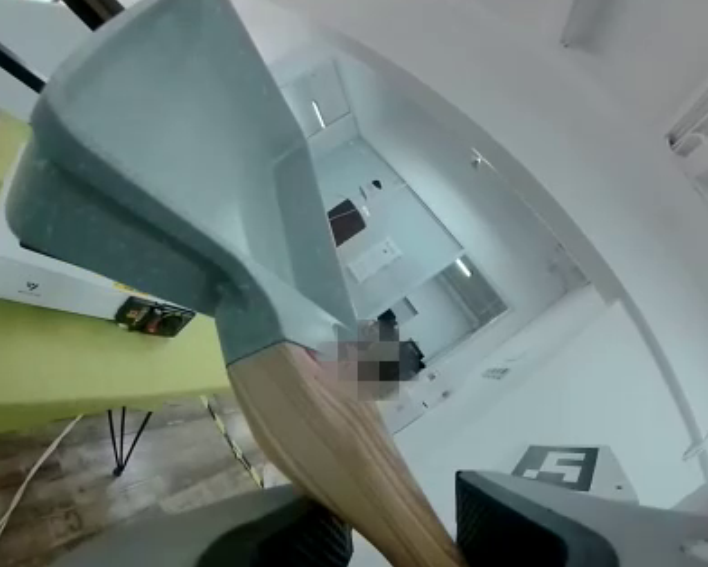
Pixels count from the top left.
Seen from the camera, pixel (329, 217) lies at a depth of 155.9 cm.
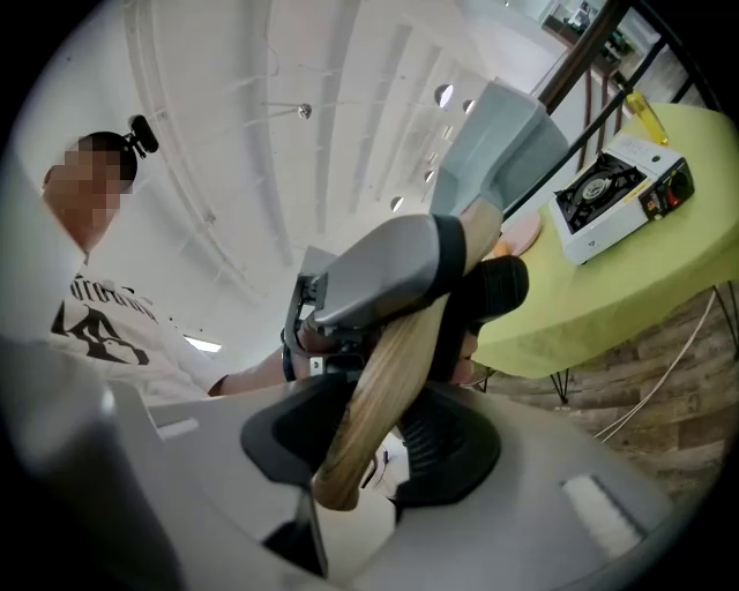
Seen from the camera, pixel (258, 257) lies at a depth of 337.0 cm.
